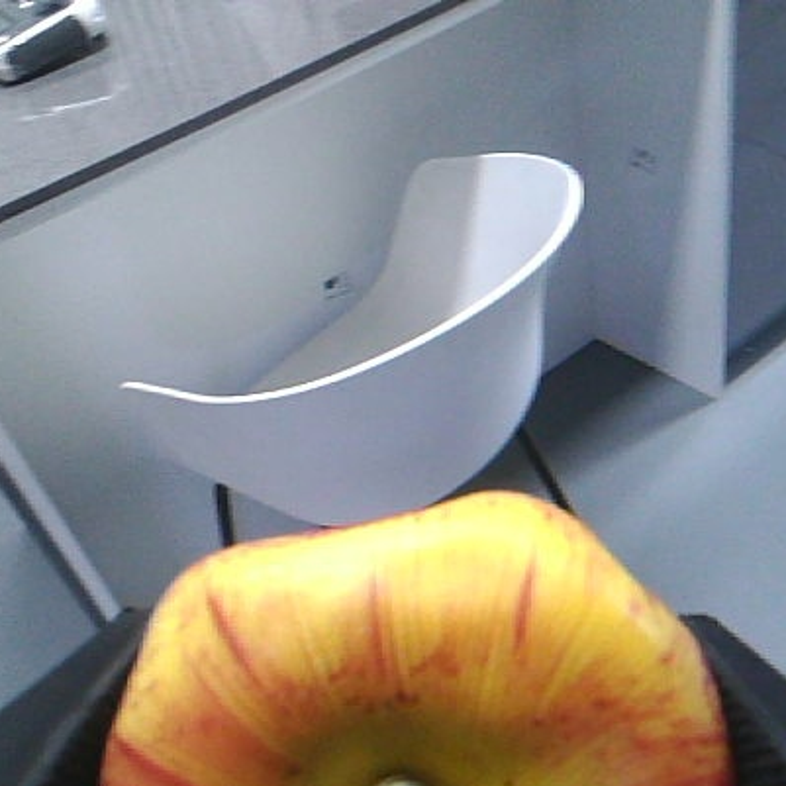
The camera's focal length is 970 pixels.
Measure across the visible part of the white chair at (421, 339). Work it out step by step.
Real size ≈ 50.5 cm
Edge pixels: (222, 485), (575, 227)
Apparent size = √((575 - 222)² + (485 - 227)²) = 437 px
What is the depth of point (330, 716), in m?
0.091
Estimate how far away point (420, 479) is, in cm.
109.4
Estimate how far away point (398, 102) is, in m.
1.473
